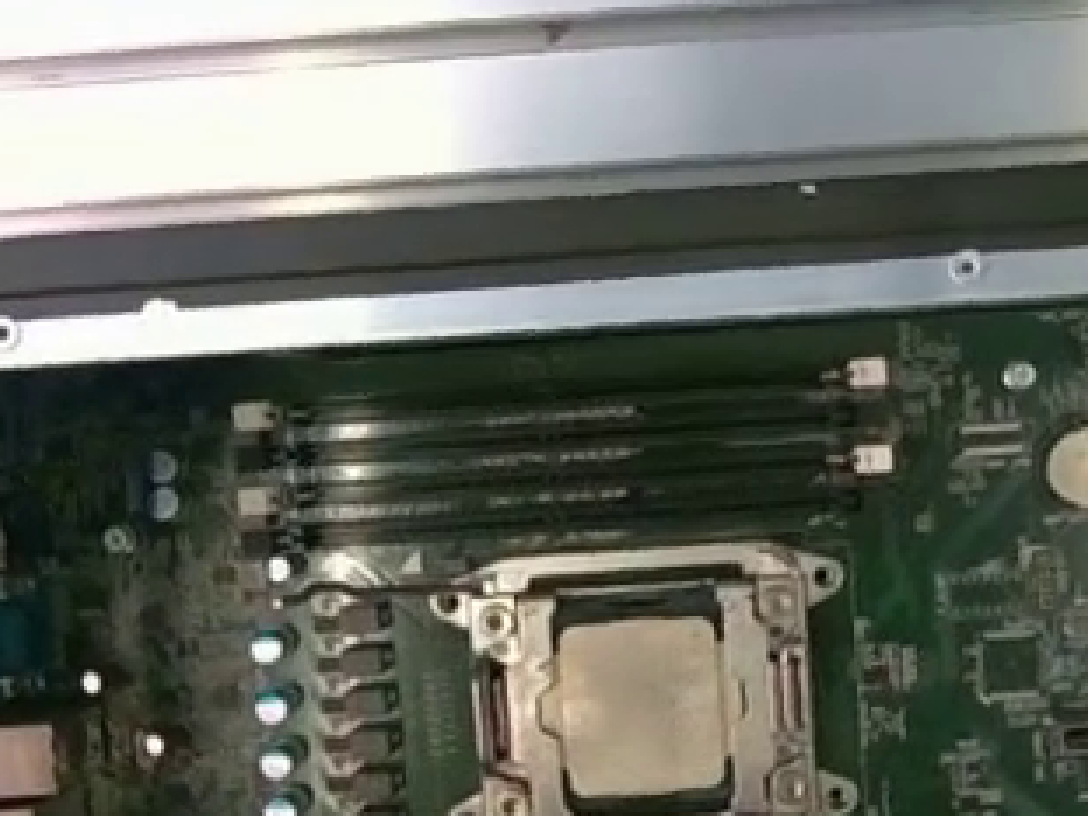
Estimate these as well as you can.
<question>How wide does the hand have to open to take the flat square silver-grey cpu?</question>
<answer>4.1 centimeters</answer>
